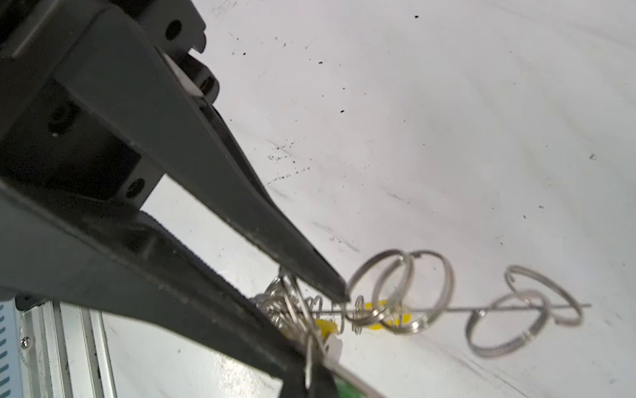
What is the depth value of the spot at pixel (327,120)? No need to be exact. 388 mm
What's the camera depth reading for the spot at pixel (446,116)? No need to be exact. 361 mm
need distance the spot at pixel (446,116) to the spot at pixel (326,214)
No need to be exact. 129 mm
